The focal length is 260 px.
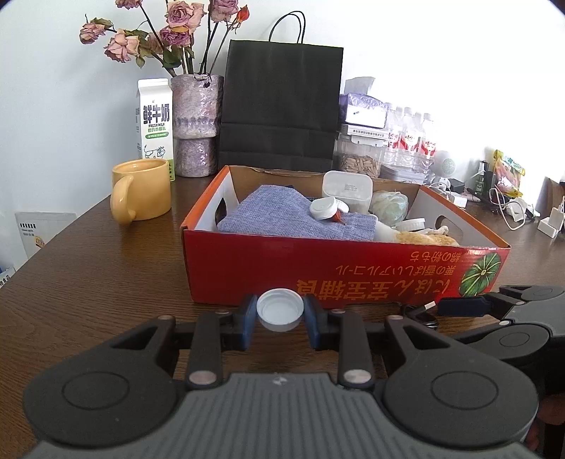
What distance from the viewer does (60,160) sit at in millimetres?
633

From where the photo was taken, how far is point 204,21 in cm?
47.5

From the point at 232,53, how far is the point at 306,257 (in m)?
0.51

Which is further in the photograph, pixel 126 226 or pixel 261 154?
pixel 261 154

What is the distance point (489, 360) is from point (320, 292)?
0.16m

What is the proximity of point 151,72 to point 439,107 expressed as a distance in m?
0.83

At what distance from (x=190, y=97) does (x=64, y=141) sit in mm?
529

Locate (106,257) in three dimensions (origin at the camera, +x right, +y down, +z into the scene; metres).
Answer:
(-0.208, 0.026, 0.264)

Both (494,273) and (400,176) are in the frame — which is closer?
(494,273)

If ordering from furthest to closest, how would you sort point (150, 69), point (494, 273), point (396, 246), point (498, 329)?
point (150, 69), point (494, 273), point (396, 246), point (498, 329)

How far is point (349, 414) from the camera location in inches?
1.80

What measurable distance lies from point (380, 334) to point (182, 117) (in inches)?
22.33

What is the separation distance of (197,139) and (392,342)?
1.897 feet

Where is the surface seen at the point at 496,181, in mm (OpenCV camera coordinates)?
(749, -188, 672)

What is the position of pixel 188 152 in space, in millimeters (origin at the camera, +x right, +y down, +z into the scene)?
(-212, -191, 560)

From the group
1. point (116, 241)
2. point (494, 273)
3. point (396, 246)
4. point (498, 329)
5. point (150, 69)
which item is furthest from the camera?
point (150, 69)

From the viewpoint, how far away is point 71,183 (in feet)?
2.20

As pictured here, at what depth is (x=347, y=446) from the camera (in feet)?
0.12

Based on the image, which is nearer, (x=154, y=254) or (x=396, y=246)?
(x=396, y=246)

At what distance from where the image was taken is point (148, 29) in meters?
0.48

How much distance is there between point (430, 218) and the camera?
0.37 metres

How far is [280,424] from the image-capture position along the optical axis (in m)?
0.04

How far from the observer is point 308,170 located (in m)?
0.58
